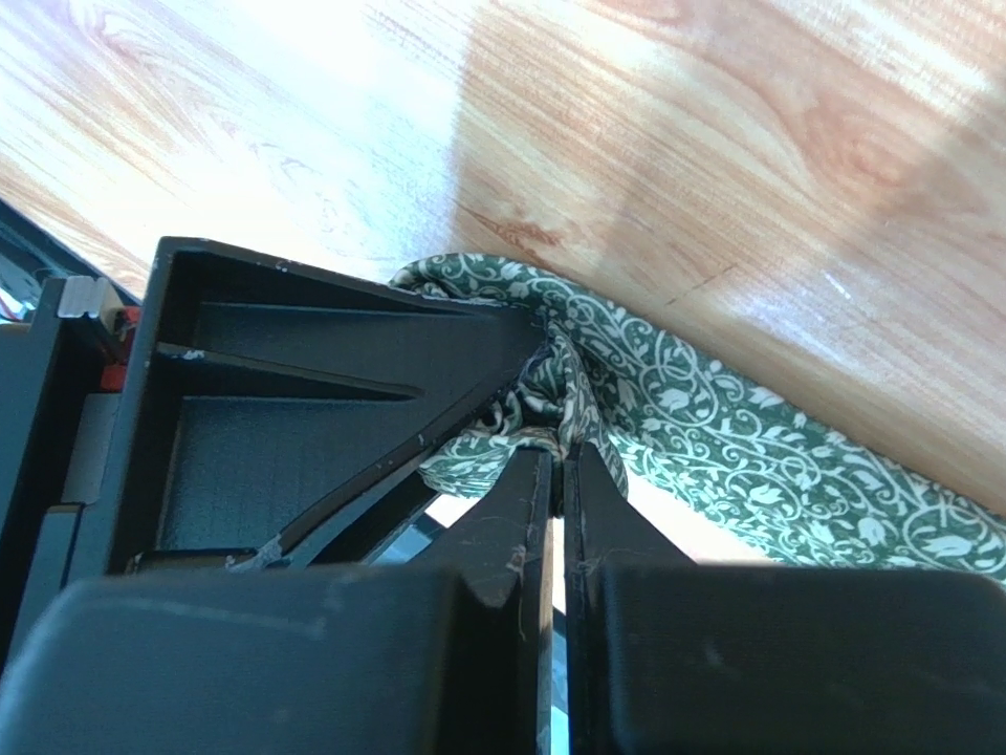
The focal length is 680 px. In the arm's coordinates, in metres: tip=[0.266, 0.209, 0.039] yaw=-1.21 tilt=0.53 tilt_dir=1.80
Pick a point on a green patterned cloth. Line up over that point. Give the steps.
Green patterned cloth: pixel (621, 389)
Where the gripper would land: (609, 387)
Offset right in the image ≈ 0.004 m
Offset up in the image ≈ 0.001 m
Image right, in the arm's axes = (cos(yaw), sin(yaw)) = (cos(-1.21), sin(-1.21)) = (0.353, -0.936)
Image up, in the arm's axes = (-sin(yaw), cos(yaw)) = (0.936, 0.353)
Move = offset right × image right + offset up × image up = 0.004 × (0.353, -0.936) + 0.001 × (0.936, 0.353) = (0.002, -0.003) m
Goal = tip + move = (0.266, 0.209) + (0.002, -0.003) = (0.268, 0.206) m
Length of the move = √(0.002² + (-0.003)²) = 0.004 m
Already lined up (within 0.02 m)? 0.004 < 0.02, so yes
